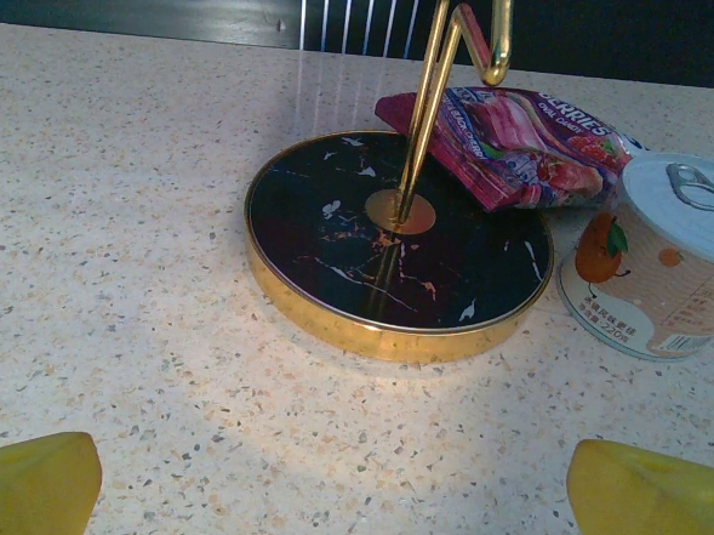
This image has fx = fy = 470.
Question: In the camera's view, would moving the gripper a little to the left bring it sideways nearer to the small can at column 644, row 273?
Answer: no

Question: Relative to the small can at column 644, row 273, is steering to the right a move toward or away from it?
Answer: toward

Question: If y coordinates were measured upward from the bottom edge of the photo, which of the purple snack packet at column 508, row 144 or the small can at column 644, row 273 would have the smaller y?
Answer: the small can

